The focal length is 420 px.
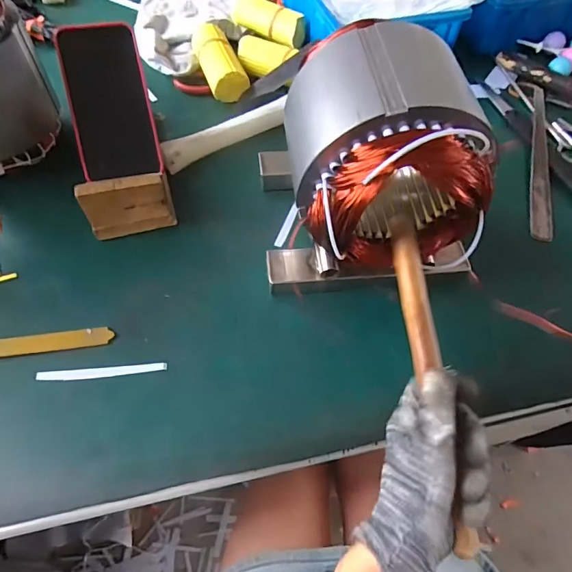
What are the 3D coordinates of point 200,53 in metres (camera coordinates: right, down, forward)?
(-0.115, -0.315, 0.568)

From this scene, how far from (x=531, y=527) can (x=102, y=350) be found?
109.7cm

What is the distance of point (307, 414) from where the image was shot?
1.197ft

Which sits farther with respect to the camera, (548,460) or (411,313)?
(548,460)

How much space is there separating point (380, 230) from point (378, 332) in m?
0.094

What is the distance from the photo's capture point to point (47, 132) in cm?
48.2

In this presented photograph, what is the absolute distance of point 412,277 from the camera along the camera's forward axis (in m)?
0.333

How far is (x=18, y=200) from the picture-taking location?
469 millimetres

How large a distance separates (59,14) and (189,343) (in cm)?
60.3

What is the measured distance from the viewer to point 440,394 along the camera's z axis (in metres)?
0.290

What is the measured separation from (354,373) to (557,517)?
3.162ft

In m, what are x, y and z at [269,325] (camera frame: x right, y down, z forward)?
(-0.015, 0.037, 0.397)

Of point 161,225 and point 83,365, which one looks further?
point 161,225

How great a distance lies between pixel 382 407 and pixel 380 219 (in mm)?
169

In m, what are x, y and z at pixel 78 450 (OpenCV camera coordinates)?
(-0.167, 0.132, 0.337)

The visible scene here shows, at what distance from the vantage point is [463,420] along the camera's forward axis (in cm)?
30.7

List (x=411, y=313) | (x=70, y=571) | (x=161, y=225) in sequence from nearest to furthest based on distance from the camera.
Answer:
(x=411, y=313)
(x=161, y=225)
(x=70, y=571)

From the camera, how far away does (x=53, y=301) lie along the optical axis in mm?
406

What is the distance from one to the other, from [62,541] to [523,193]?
104.6cm

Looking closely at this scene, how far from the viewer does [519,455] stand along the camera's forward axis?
41.57 inches

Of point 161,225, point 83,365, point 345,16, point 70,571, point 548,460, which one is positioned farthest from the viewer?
point 548,460

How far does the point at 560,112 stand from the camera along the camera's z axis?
22.54 inches

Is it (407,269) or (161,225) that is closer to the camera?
(407,269)
